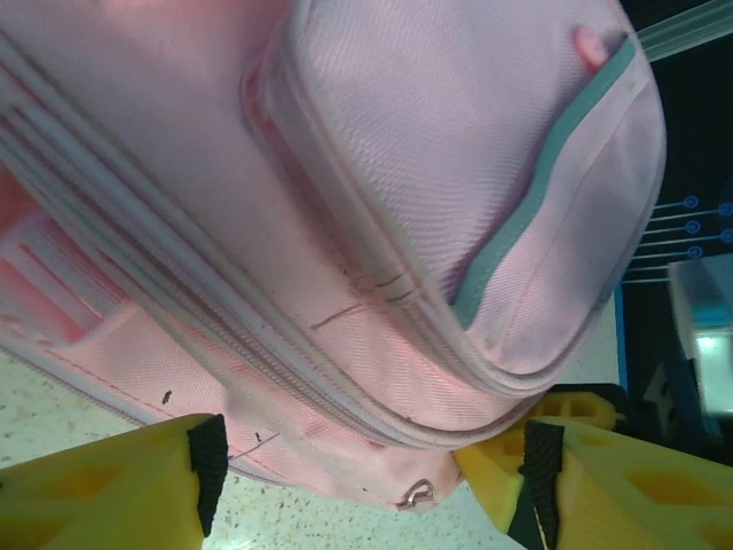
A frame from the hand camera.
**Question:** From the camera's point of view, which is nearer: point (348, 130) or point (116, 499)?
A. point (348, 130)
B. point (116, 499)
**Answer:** B

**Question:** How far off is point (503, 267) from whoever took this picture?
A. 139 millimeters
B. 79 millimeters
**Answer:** A

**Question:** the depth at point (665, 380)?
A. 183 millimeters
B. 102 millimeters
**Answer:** A

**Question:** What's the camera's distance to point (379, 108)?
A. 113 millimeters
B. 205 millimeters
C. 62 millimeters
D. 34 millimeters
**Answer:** A

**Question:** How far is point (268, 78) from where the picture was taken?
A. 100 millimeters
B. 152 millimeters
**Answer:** A

